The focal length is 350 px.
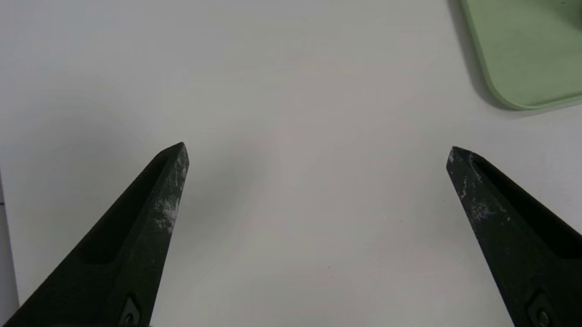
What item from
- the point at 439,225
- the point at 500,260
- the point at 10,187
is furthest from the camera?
the point at 10,187

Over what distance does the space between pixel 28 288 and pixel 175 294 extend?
12.6 centimetres

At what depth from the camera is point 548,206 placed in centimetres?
28.1

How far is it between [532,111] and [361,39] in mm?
157

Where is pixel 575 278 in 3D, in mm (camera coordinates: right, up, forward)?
(58, -24, 70)

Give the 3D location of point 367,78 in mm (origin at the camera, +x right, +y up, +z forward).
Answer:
(66, 73, 302)

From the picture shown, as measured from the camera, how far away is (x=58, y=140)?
30.8 cm

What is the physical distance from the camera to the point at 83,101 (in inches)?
12.27

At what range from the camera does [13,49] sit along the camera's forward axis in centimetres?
32.1

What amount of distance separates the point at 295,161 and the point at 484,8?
0.695 feet

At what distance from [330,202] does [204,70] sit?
0.523 ft

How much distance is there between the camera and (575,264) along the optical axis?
74mm

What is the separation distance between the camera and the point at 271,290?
283mm

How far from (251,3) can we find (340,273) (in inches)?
9.72

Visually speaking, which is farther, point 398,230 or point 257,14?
point 257,14

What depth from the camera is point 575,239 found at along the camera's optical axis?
0.264 feet

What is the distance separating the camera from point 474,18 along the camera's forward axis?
0.302 meters

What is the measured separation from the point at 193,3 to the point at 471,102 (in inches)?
10.21

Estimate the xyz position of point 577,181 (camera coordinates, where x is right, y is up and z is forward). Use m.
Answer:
(0.235, -0.015, 0.283)

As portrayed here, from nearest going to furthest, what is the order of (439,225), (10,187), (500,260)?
1. (500,260)
2. (439,225)
3. (10,187)

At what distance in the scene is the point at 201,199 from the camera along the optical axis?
29.6 cm

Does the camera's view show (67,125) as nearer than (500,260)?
No
